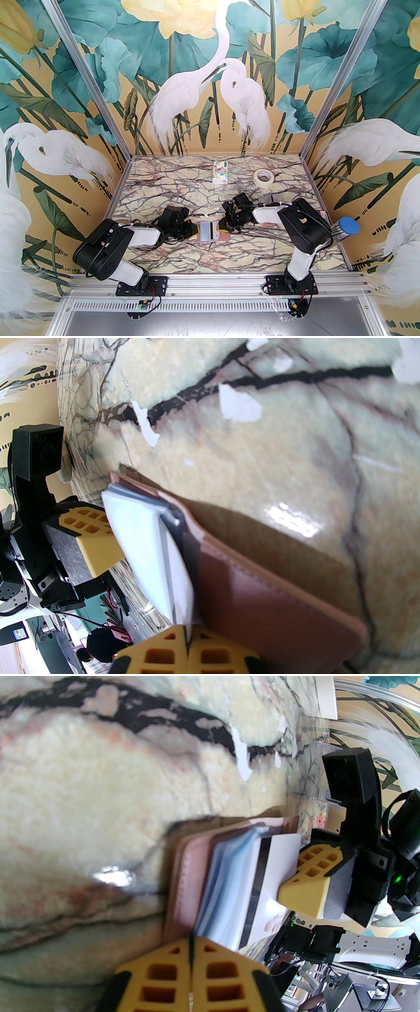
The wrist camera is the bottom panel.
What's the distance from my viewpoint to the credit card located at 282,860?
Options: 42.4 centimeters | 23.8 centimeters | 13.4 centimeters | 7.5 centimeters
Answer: 13.4 centimeters
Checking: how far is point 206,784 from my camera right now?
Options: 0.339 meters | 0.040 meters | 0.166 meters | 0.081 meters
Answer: 0.081 meters
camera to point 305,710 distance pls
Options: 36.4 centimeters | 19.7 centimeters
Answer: 19.7 centimeters
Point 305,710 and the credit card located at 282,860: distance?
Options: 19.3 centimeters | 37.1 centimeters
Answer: 19.3 centimeters
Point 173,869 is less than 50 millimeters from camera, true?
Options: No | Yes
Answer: No
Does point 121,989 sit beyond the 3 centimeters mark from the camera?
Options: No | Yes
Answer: Yes
